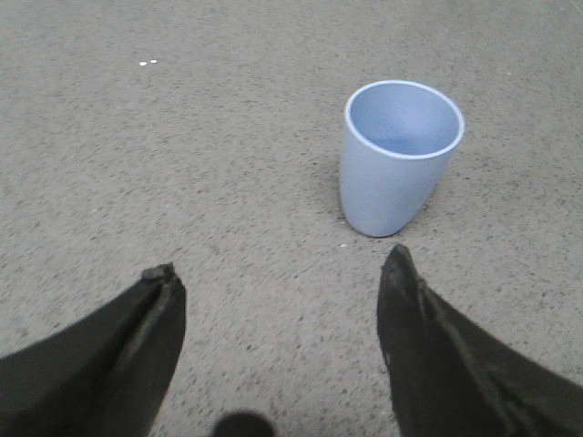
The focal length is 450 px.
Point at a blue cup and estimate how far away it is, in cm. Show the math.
Position in the image: (404, 127)
Opposite edges: (348, 222), (423, 85)
Size in the image = √((423 − 348)² + (222 − 85)²) = 156 px
Real size ≈ 11.9 cm
Distance from the camera = focal length × real size ÷ size in the image = 450 × 11.9 ÷ 156 = 34.3 cm
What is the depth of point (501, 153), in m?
0.43
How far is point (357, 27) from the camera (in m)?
0.58
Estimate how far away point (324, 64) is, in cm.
52.2
